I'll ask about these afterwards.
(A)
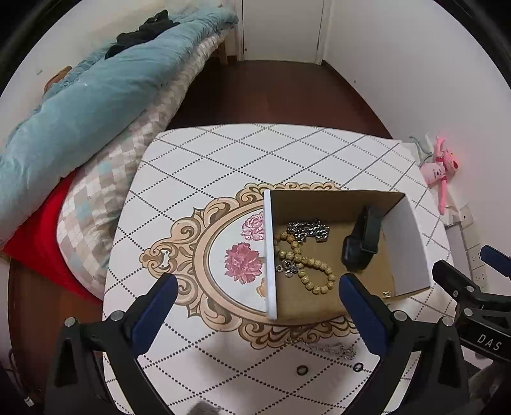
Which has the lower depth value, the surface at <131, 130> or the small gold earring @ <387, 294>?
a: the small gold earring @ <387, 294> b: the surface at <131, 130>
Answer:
a: the small gold earring @ <387, 294>
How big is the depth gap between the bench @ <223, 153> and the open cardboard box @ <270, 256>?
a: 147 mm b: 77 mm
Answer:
a: 147 mm
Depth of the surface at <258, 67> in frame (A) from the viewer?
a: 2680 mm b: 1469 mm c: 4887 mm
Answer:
b: 1469 mm
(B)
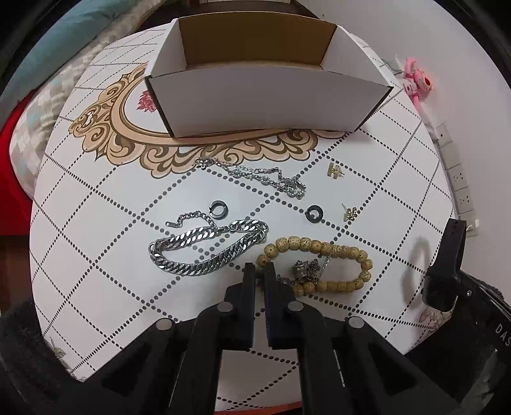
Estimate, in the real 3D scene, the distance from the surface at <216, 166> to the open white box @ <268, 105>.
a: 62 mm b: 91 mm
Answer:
a: 62 mm
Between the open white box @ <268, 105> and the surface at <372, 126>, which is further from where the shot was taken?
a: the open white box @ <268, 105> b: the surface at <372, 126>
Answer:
b: the surface at <372, 126>
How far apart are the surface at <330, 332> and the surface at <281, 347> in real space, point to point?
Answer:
21 mm.
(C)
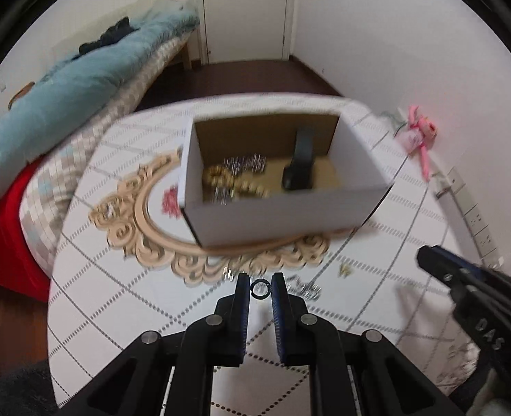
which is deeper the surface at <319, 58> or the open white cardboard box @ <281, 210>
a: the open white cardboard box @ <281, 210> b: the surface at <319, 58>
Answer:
b: the surface at <319, 58>
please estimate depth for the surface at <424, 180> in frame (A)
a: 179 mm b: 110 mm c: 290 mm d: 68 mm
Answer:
c: 290 mm
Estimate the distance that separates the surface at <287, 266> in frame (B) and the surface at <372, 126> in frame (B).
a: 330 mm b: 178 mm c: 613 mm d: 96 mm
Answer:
b: 178 mm
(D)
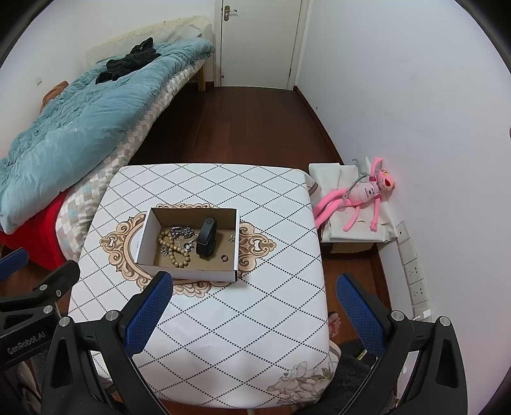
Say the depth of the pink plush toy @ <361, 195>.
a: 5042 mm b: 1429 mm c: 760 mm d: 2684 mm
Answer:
c: 760 mm
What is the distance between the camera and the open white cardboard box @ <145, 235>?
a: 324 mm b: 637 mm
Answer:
a: 324 mm
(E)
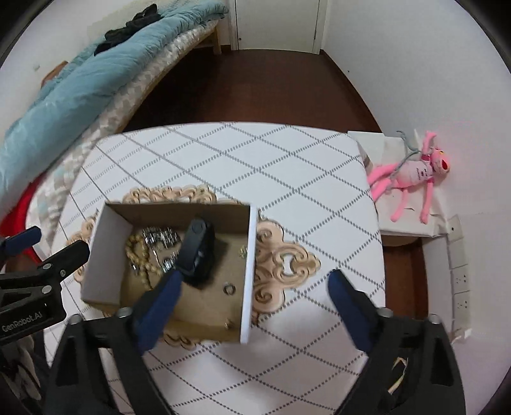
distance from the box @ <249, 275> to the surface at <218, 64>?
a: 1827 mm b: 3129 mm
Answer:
a: 1827 mm
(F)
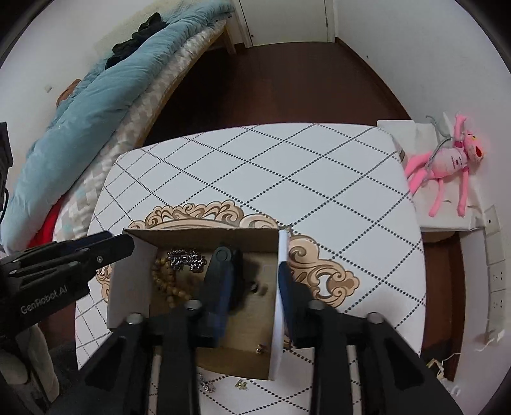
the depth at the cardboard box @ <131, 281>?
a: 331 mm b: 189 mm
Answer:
b: 189 mm
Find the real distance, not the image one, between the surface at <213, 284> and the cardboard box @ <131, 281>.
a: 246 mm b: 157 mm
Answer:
b: 157 mm
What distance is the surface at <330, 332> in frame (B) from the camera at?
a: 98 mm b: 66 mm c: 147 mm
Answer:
b: 66 mm
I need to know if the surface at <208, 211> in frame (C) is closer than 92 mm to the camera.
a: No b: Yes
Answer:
a: No
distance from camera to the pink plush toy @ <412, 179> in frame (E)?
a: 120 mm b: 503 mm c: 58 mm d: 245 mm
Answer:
b: 503 mm
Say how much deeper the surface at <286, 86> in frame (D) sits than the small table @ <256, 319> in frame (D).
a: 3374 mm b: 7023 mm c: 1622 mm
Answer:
c: 1622 mm
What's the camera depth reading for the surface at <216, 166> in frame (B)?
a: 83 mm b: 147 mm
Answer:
b: 147 mm
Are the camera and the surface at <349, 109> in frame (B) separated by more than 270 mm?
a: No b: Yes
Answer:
a: No
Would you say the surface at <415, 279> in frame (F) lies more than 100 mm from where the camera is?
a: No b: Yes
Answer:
b: Yes
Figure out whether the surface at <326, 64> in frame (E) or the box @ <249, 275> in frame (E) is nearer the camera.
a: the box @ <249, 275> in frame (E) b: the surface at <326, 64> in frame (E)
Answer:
a: the box @ <249, 275> in frame (E)
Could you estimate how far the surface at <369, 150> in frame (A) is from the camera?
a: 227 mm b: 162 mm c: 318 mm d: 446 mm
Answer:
c: 318 mm
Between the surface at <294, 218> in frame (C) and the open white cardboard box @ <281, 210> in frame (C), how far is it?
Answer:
21 mm.
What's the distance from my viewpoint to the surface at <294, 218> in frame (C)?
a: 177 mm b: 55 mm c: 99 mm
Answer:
a: 177 mm
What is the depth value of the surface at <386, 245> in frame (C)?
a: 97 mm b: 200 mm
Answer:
b: 200 mm
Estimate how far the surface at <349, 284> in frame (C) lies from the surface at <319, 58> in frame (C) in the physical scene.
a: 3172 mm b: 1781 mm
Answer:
b: 1781 mm
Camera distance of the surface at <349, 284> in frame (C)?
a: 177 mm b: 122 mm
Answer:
a: 177 mm
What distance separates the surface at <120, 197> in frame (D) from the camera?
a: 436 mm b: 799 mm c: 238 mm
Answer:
a: 436 mm
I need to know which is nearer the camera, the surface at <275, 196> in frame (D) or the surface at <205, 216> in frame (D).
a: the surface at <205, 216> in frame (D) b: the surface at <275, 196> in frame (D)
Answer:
a: the surface at <205, 216> in frame (D)
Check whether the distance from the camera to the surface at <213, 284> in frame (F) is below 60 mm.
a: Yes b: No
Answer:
b: No
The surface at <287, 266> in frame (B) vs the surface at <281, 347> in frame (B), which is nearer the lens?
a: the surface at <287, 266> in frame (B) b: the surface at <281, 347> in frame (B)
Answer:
b: the surface at <281, 347> in frame (B)
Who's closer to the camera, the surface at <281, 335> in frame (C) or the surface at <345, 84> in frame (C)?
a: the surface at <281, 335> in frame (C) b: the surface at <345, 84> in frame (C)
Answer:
a: the surface at <281, 335> in frame (C)
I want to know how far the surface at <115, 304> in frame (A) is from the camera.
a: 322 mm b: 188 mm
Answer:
b: 188 mm
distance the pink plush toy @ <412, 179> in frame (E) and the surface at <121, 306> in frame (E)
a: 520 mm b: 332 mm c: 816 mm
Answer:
c: 816 mm
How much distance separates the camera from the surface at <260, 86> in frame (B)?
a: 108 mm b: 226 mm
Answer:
a: 108 mm
